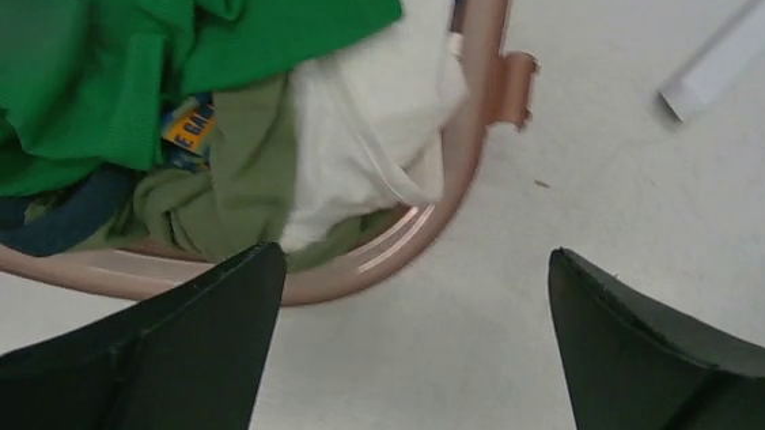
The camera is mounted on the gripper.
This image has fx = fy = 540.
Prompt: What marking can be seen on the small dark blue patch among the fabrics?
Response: Yellow-orange printed area with lettering

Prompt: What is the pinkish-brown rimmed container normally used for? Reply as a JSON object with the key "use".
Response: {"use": "holding or carrying laundry"}

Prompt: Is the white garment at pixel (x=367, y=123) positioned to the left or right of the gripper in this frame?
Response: left

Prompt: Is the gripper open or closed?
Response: The gripper is open, with a wide gap between its two dark fingers.

